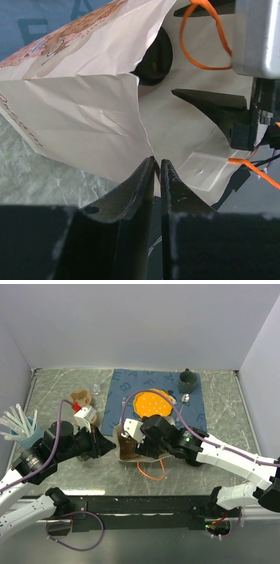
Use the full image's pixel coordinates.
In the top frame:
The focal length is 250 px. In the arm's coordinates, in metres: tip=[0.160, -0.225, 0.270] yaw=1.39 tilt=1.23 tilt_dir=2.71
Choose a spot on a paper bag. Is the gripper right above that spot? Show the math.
Paper bag: pixel (77, 106)
Where the gripper would land: (57, 184)
Error right in the image ≈ -0.038 m, after correcting for the viewing angle (in raw pixels, the point is right of the landing spot)
Error up in the image ≈ 0.041 m
Image right, in the arm's axes = (cos(yaw), sin(yaw)) = (cos(1.39), sin(1.39)) = (0.180, 0.984)
Image up, in the arm's axes = (-sin(yaw), cos(yaw)) = (-0.984, 0.180)
Move = error right × image right + error up × image up = -0.038 × (0.180, 0.984) + 0.041 × (-0.984, 0.180) = (-0.047, -0.030) m
Target = tip + move = (0.160, -0.225) + (-0.047, -0.030) = (0.113, -0.255) m
Distance to move = √((-0.047)² + (-0.030)²) = 0.056 m
Lined up (within 0.02 m)? 0.056 ≥ 0.02, so no
